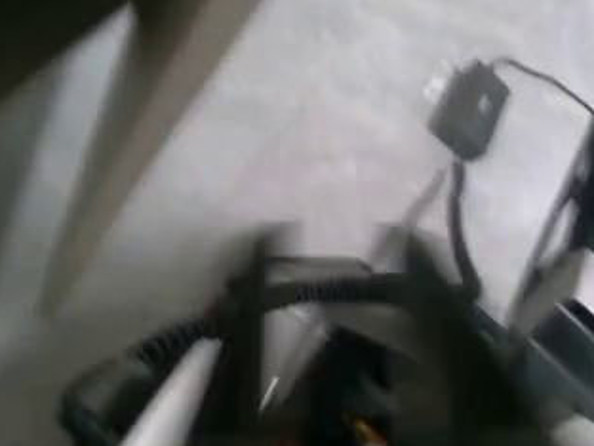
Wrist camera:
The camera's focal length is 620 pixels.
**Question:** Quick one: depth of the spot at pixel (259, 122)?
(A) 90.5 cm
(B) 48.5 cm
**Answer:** A

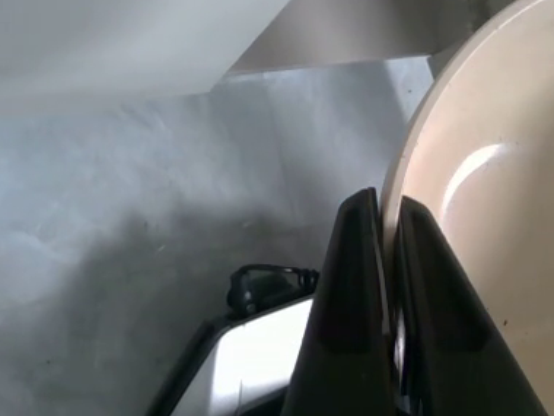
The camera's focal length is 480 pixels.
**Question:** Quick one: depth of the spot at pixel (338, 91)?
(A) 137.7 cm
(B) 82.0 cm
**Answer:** B

